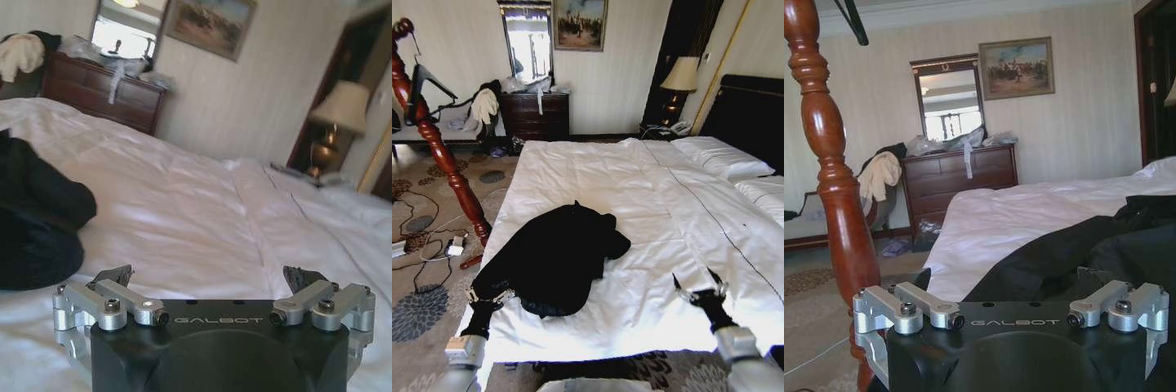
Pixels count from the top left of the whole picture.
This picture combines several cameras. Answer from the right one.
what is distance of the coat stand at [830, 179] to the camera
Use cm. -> 69.4 centimeters.
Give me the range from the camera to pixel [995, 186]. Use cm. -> 332.1 centimeters.
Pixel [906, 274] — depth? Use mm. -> 2484 millimeters.
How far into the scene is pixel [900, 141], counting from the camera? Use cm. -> 372.2 centimeters.
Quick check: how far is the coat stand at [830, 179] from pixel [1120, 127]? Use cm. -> 374.8 centimeters.
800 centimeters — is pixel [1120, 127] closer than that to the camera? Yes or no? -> Yes.
